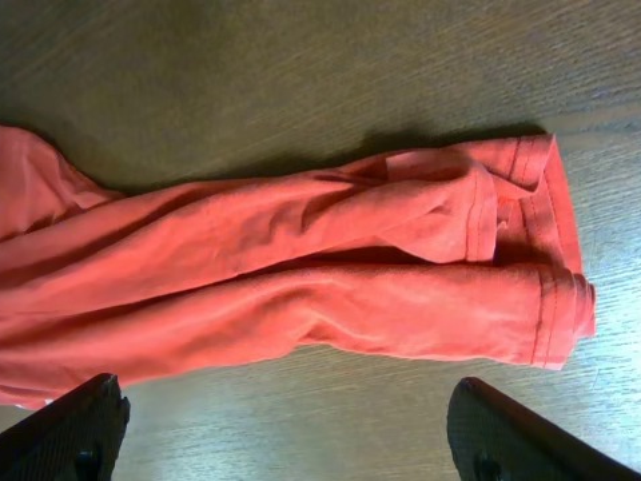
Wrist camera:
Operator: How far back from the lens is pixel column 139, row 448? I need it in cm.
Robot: 35.6
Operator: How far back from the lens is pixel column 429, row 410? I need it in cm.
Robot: 28.8
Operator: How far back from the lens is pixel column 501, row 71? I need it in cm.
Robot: 22.8
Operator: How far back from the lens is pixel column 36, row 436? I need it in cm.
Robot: 6.1
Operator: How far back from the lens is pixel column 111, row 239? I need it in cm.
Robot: 28.4
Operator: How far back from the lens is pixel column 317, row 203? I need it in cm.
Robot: 24.3
